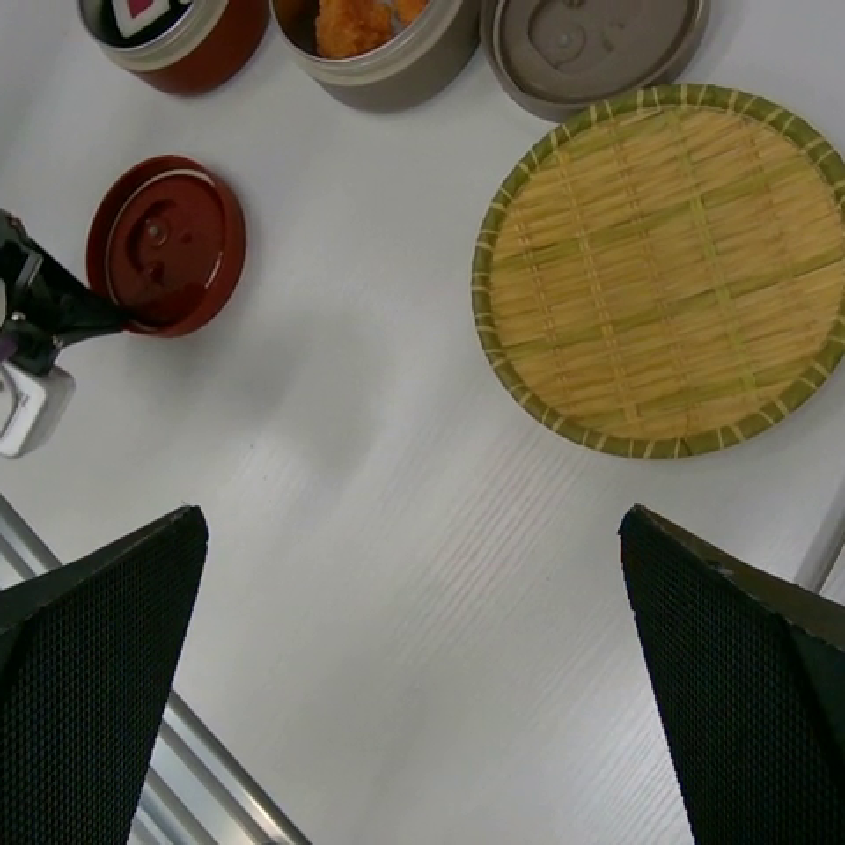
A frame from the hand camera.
Aligning the TCP with the lid at (166, 243) requires a shift to the left.
Lining my fingers up with the red lunch box tier at (171, 36) takes a sideways move of 5.7 inches to the left.
